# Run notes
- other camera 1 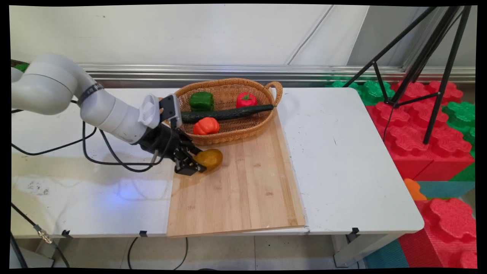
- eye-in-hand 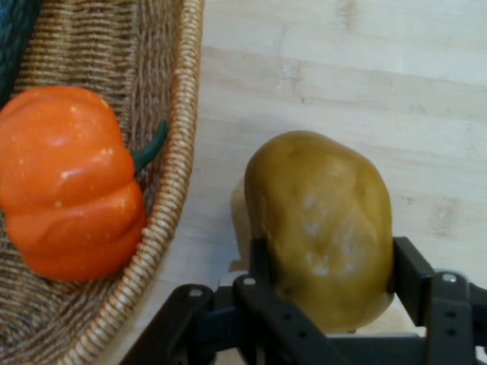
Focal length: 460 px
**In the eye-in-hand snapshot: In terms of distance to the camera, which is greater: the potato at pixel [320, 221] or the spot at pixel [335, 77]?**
the spot at pixel [335, 77]

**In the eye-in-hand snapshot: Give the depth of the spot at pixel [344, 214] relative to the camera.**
6.4 inches

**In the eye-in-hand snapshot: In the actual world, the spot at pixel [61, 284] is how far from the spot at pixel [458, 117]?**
9.4 inches

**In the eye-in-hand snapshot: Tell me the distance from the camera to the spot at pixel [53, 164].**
6.7 inches

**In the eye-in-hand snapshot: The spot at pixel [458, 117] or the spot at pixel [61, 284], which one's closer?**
the spot at pixel [61, 284]

